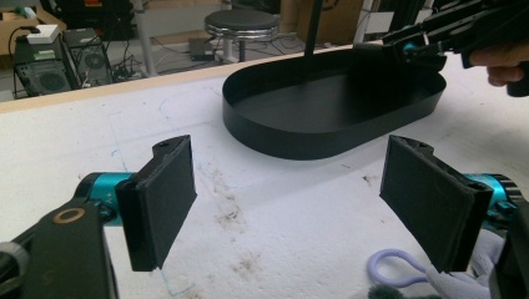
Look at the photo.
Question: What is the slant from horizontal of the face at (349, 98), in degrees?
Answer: 1 deg

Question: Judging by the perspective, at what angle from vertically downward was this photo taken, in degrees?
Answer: 52 deg

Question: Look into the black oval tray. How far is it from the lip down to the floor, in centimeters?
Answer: 2.9cm

